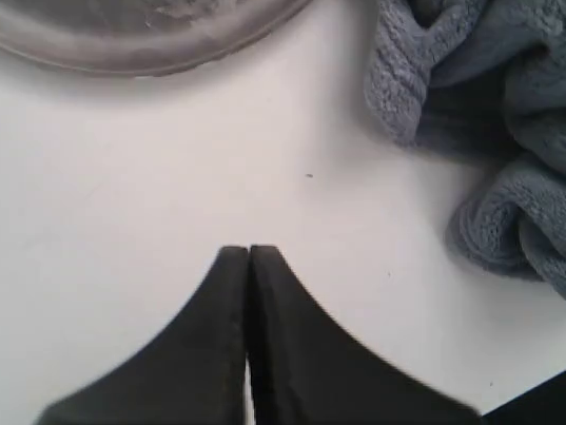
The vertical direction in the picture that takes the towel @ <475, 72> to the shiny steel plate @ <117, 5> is up.
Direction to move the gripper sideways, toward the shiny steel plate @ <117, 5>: left.
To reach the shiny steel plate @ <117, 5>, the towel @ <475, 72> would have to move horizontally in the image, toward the left.
